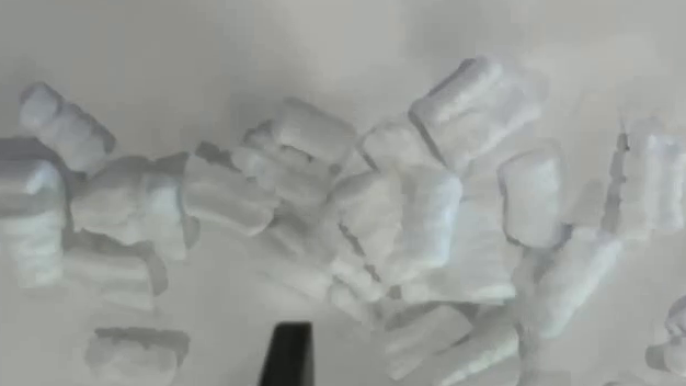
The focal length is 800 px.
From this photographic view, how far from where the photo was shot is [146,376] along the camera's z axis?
0.258 meters

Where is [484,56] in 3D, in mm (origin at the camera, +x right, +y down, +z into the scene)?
(43, -41, 245)

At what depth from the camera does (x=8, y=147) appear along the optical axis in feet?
0.792

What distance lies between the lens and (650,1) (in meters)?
0.244

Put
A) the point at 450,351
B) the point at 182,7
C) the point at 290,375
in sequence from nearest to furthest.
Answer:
the point at 290,375
the point at 182,7
the point at 450,351

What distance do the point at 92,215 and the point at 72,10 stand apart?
0.058m

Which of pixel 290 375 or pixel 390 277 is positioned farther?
pixel 390 277

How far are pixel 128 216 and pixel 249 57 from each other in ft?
0.194

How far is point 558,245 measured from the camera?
0.256 m

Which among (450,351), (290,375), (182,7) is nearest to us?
(290,375)

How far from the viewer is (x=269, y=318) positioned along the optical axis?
25.6 cm

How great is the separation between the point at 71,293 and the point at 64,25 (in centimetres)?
8.0

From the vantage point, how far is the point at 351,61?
9.51 inches

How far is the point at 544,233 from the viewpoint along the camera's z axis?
255mm

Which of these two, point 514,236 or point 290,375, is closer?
point 290,375

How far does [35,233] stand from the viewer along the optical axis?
239mm

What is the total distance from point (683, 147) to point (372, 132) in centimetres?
9.9

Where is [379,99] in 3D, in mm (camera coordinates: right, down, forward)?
(11, -28, 245)

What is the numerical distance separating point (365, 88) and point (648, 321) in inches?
4.83

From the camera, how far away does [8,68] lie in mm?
238

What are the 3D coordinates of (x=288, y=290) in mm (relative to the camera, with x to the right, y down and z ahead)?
(-17, 31, 254)

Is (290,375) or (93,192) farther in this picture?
(93,192)

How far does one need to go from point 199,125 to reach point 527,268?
0.367 feet
